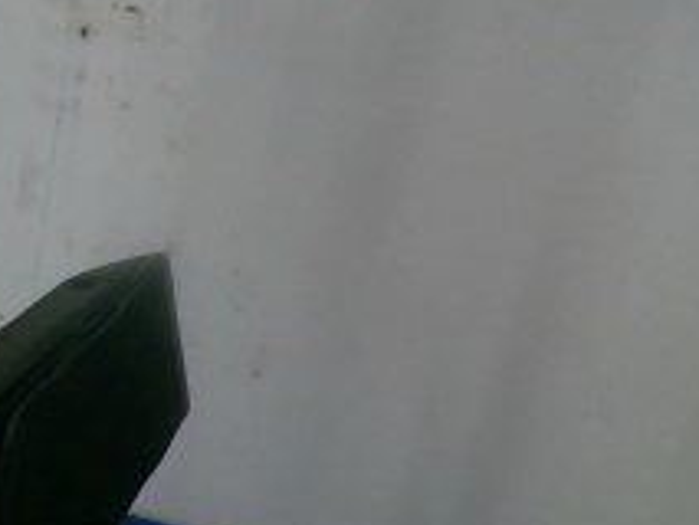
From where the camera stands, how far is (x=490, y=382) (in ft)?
0.685

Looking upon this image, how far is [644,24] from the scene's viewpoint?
0.188 m

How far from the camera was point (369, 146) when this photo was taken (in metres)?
0.209

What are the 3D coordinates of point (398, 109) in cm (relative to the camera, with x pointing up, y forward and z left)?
(4.4, 20.6, -1.5)

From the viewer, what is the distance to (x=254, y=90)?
0.704ft

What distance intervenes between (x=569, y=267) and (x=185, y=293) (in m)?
0.117

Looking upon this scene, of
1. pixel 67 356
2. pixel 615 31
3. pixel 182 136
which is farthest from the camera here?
pixel 182 136

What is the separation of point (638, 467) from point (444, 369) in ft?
0.211

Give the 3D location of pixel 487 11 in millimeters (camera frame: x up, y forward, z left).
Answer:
(71, 197, -39)

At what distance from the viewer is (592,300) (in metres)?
0.199

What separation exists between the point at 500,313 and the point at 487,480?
2.03 inches

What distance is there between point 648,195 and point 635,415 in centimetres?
6.4

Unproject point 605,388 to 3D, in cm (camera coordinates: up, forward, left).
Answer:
(-3.7, 20.1, -7.5)

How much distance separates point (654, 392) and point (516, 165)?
0.253ft

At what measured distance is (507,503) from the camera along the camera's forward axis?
0.695 ft

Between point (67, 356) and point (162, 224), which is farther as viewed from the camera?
point (162, 224)

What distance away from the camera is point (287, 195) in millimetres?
216

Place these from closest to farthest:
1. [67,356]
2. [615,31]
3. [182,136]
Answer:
[67,356], [615,31], [182,136]

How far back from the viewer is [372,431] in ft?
0.717

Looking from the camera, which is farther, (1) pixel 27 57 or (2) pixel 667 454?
(1) pixel 27 57

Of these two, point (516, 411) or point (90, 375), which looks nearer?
point (90, 375)

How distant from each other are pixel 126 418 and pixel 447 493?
15.0 centimetres

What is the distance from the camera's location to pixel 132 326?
0.283 feet
